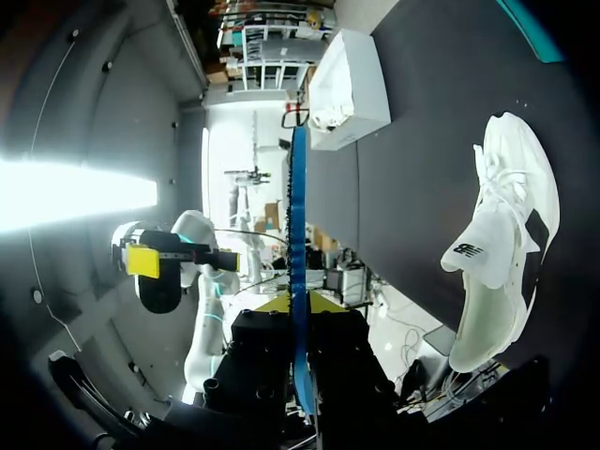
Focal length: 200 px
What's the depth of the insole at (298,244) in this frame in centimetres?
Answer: Around 8.4 cm.
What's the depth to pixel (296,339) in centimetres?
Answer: It's roughly 8.1 cm from the lens.
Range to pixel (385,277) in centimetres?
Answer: Roughly 47.2 cm.
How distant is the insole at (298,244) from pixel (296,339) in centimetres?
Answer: It's about 4.6 cm.
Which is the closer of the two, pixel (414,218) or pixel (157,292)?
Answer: Pixel (157,292).
